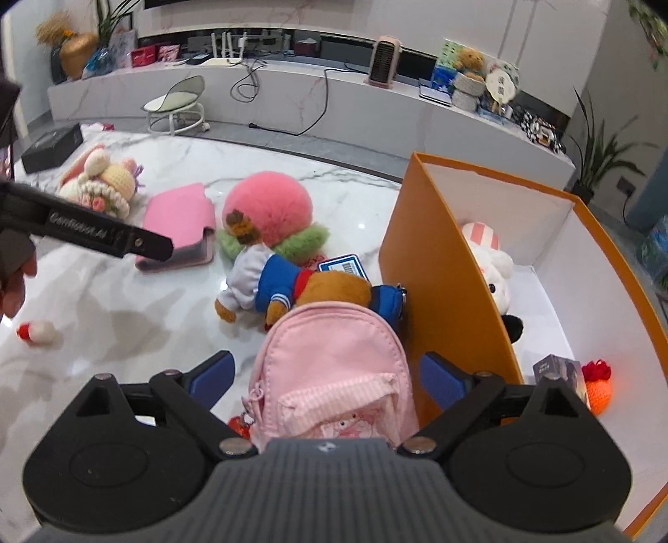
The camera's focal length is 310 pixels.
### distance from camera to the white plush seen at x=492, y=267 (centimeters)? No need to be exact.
22 centimeters

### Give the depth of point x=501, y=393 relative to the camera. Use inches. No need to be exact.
3 inches

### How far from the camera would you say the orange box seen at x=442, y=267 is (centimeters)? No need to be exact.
18 centimeters

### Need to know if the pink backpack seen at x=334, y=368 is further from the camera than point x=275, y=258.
no

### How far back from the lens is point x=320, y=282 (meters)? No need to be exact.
0.21 meters

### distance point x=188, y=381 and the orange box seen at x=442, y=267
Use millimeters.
149 millimeters

